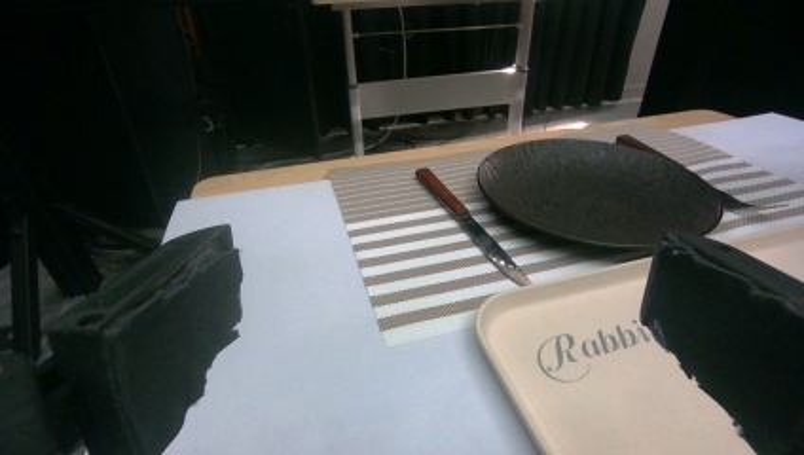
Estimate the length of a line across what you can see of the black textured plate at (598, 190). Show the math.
Physical span ≈ 20.4 cm
Opposite edges: (480, 188), (722, 198)
Apparent span = √((722 − 480)² + (198 − 188)²) = 242 px
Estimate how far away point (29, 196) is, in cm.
107.6
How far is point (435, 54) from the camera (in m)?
2.094
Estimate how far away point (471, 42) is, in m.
2.086
